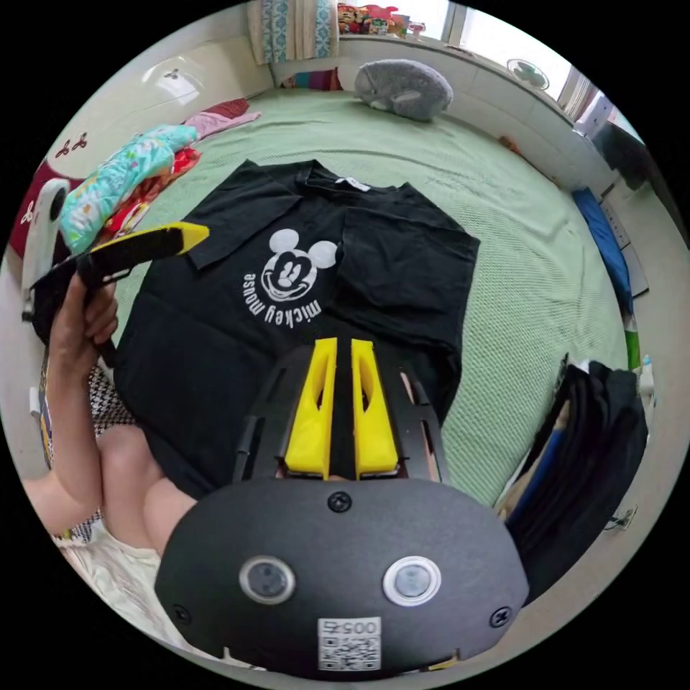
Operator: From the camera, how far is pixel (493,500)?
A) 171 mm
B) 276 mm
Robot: A
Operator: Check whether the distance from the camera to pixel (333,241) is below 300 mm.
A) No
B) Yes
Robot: B
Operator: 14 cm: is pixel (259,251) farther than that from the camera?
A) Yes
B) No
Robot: A
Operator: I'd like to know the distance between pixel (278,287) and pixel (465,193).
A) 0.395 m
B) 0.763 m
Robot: A
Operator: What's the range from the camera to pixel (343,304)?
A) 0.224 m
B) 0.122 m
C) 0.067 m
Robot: A
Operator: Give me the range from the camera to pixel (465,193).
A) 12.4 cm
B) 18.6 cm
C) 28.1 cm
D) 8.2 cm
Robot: C
